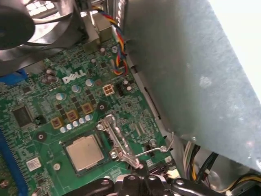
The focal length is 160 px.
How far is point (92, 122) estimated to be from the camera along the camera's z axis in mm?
187

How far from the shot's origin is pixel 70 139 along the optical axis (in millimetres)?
182

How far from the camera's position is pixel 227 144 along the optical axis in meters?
0.087

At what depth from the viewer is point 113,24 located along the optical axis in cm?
11.9

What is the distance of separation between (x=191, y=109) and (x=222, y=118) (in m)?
0.030

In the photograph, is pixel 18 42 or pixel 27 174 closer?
pixel 18 42

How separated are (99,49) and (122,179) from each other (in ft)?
0.479

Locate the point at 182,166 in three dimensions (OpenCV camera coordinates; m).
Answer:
(0.065, 0.085, 0.203)

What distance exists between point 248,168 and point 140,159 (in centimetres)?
15.1

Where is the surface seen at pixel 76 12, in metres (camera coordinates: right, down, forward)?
(-0.036, -0.058, 0.106)

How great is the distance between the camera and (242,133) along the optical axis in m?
0.072

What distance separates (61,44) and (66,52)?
0.059m

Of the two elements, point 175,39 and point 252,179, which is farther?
point 252,179

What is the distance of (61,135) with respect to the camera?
7.23 inches

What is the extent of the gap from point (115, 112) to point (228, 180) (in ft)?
0.572

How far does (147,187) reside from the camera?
100 millimetres

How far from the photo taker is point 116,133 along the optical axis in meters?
0.190

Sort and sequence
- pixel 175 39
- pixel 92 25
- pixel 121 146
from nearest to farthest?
pixel 175 39 → pixel 92 25 → pixel 121 146

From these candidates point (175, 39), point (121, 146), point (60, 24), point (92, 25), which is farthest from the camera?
point (121, 146)

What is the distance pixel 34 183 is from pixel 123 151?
0.104 metres

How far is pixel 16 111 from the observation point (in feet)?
0.585

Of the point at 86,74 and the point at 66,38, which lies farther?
the point at 86,74

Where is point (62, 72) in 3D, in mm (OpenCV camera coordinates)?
(-79, -33, 188)
